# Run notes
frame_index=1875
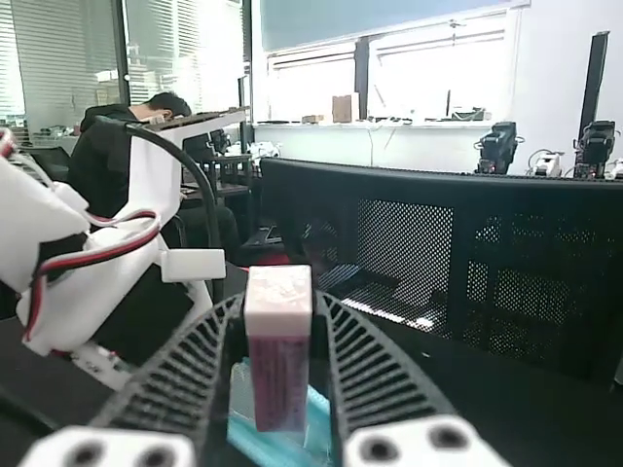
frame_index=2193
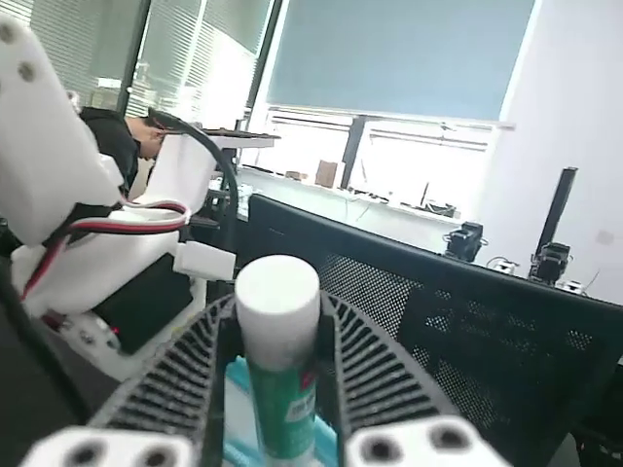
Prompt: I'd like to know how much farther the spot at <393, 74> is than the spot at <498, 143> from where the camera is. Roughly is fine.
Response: The spot at <393, 74> is farther by 0.31 metres.

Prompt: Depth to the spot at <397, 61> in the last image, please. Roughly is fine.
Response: 2.18 metres from the camera.

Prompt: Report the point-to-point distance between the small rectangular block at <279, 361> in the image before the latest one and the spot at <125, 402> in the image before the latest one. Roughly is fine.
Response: The distance is about 0.04 metres.

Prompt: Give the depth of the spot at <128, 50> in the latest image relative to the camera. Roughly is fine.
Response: Depth: 2.39 metres.

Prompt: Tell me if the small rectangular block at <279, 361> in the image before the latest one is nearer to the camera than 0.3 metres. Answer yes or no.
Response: Yes.

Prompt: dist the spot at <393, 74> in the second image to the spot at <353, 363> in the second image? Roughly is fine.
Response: Roughly 2.28 metres.

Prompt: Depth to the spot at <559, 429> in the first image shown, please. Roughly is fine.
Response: About 0.35 metres.

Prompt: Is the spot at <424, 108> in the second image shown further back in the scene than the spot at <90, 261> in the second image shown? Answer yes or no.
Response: Yes.

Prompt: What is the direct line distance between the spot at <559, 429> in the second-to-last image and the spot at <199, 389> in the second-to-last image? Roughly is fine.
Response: Best guess: 0.37 metres.

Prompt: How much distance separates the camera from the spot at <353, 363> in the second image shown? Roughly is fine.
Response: The spot at <353, 363> in the second image shown sits about 0.09 metres away.

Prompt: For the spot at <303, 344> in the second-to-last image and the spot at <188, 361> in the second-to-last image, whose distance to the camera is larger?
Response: That would be the spot at <303, 344> in the second-to-last image.

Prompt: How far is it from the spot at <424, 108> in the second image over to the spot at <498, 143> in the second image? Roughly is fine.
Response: Straight line: 0.39 metres.

